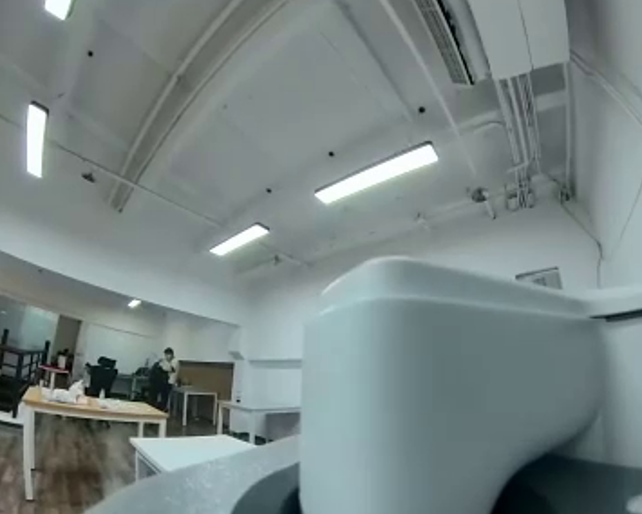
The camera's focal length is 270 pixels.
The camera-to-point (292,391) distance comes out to 4.0 meters.
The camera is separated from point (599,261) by 1.8 meters.
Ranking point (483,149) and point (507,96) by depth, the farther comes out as point (483,149).
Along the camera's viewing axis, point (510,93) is 1.5 meters out.
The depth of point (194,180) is 3.5 meters.
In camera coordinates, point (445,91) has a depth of 1.9 meters.
